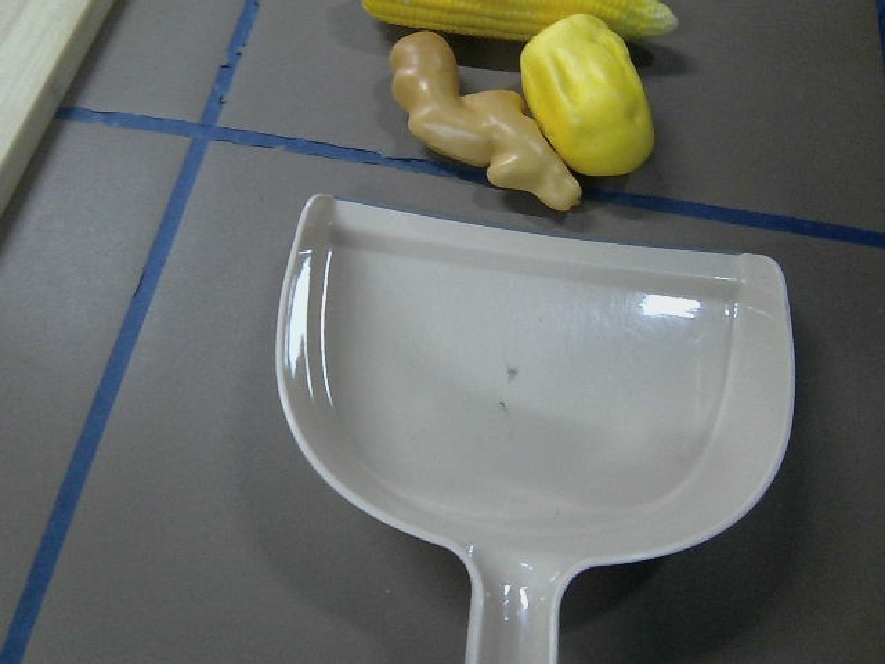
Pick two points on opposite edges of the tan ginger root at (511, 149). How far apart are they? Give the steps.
Real size ≈ 13.0 cm
Edge pixels: (389, 58), (579, 200)
Size in pixels = √((579 − 389)² + (200 − 58)²) = 237 px
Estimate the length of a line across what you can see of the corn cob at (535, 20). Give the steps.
Real size ≈ 17.1 cm
Edge pixels: (380, 20), (676, 20)
Size in pixels = 676 − 380 = 296 px
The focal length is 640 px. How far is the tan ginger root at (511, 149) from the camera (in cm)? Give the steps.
Depth = focal length × real size / size in pixels = 640 × 13.0 / 237 = 35.1 cm
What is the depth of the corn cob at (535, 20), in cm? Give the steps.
Depth = focal length × real size / size in pixels = 640 × 17.1 / 296 = 37.0 cm
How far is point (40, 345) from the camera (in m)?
0.316
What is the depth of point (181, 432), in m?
0.302
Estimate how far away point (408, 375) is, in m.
0.311
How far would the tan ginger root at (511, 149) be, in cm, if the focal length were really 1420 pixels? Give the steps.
Depth = focal length × real size / size in pixels = 1420 × 13.0 / 237 = 77.9 cm
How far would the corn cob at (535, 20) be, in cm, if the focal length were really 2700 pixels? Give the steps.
Depth = focal length × real size / size in pixels = 2700 × 17.1 / 296 = 156.0 cm
